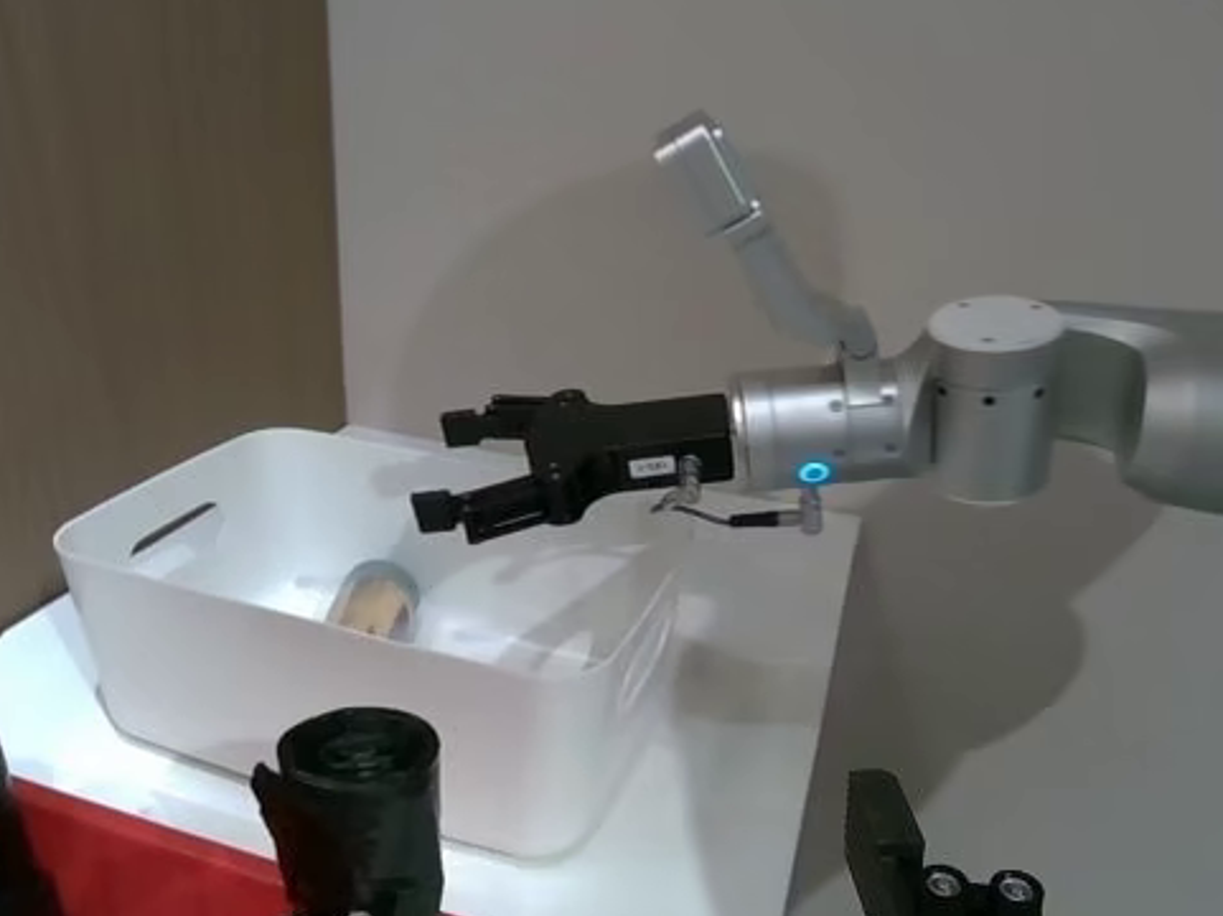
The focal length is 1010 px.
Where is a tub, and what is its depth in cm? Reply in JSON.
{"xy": [375, 599], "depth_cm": 59.1}
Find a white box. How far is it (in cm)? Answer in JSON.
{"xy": [344, 665], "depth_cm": 44.3}
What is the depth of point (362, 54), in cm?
82.2
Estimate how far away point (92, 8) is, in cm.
59.8
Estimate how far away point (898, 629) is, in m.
0.87
